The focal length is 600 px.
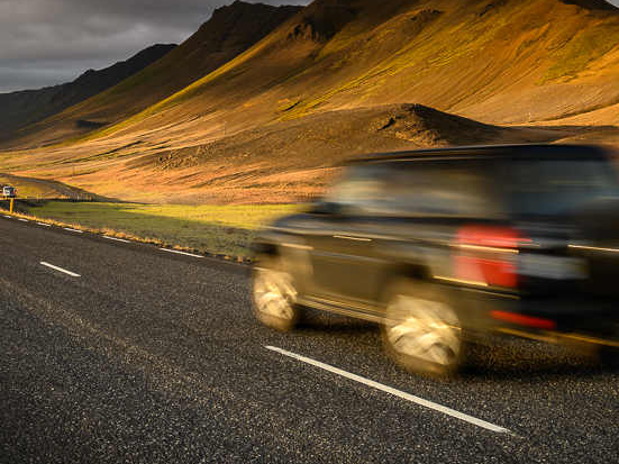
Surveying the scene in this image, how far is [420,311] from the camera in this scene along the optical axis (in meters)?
5.74

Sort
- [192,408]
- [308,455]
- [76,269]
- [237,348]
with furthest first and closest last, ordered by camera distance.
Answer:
[76,269] → [237,348] → [192,408] → [308,455]

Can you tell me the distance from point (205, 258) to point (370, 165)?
794 centimetres

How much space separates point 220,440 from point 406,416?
144 cm

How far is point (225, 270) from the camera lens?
40.0 ft

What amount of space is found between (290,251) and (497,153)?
9.65 feet

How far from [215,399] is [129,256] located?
9711 mm

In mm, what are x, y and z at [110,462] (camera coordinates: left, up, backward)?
(1320, -1527, -4164)

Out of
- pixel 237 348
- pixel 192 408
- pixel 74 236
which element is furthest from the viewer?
pixel 74 236

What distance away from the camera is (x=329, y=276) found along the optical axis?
6.76 metres

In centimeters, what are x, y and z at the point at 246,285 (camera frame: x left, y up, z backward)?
(107, -91, -1036)

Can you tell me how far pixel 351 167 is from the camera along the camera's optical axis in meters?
7.19

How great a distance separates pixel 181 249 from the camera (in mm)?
15862

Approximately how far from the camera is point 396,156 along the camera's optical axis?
6.36m

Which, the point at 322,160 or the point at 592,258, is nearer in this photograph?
the point at 592,258

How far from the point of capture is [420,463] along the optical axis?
4.06 meters

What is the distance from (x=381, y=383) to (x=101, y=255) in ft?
34.6

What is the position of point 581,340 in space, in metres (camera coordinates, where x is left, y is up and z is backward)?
(-2.74, -1.09, -6.00)

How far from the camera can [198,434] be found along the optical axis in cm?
454

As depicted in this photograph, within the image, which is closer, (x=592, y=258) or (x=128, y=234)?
(x=592, y=258)

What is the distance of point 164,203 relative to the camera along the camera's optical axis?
170 feet

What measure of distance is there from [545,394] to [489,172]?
1.99 meters

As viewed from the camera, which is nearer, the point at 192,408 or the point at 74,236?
the point at 192,408
